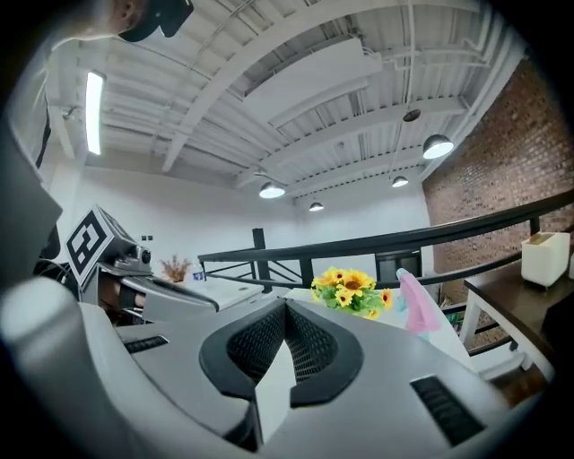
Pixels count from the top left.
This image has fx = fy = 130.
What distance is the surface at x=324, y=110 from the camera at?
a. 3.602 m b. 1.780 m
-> b
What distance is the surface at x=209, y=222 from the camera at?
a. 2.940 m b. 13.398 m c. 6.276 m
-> a
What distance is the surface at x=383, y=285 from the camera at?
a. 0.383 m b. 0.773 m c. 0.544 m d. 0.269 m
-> c
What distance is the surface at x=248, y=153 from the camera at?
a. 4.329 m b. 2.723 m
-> b
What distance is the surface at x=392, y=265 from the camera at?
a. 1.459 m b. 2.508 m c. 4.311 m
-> c
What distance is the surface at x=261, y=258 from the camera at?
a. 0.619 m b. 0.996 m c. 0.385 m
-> b
